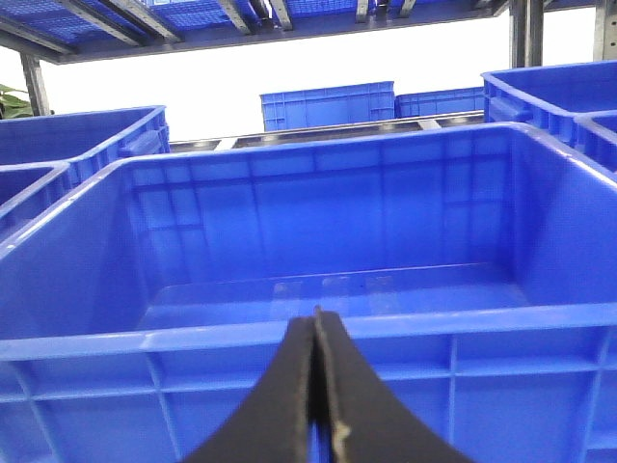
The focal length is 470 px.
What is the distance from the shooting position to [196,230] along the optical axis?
537mm

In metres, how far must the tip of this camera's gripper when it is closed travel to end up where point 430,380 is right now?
0.12

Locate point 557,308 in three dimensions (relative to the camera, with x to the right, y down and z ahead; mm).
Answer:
(111, 38, 210)

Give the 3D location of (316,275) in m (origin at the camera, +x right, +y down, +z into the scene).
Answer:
(0.013, 0.064, 0.554)

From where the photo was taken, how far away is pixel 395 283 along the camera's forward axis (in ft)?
1.73

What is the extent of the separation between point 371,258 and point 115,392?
0.36 metres

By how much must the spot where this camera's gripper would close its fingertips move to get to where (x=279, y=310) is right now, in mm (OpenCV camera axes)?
(-31, 64, 390)

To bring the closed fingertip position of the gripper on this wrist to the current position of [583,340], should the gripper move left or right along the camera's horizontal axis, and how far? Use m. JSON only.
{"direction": "right", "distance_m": 0.119}

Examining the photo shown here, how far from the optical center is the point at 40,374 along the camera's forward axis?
227 mm

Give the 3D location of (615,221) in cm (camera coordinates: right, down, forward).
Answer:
(20.7, 0.1, 32.0)

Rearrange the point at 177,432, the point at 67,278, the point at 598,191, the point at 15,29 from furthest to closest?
the point at 15,29 → the point at 67,278 → the point at 598,191 → the point at 177,432

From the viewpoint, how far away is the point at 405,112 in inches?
72.62

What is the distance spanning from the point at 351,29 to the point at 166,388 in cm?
200.3

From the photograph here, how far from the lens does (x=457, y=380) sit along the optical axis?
0.22m

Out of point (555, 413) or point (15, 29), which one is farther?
point (15, 29)

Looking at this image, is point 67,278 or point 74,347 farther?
point 67,278

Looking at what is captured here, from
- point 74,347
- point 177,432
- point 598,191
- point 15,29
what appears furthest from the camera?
point 15,29

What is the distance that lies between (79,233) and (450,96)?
65.16 inches

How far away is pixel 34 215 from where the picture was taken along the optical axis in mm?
438

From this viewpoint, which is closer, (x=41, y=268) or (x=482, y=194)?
(x=41, y=268)

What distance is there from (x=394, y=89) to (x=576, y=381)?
1379 mm

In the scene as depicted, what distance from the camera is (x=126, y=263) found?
0.49m

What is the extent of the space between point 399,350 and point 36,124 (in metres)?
0.82

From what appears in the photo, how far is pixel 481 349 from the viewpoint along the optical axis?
0.21 metres

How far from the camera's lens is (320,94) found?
1.51 meters

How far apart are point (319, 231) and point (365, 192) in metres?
0.07

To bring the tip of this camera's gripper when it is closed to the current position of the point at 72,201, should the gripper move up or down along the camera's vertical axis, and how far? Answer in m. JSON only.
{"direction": "up", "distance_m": 0.049}
